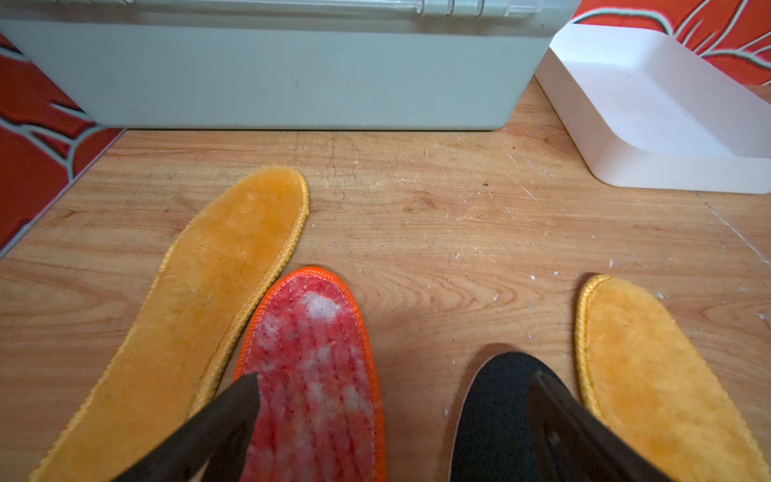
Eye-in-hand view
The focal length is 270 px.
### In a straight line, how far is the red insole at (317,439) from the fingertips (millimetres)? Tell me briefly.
About 57 millimeters.

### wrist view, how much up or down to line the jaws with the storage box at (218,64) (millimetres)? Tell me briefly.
You need 102 millimeters up.

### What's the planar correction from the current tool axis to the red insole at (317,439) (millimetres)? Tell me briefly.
Shift 33 millimeters to the left and 46 millimeters down.

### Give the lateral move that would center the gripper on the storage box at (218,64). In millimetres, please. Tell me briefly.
From here, 128 millimeters to the left.

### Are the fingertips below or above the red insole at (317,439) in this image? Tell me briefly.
The fingertips appear above the red insole at (317,439) in the image.

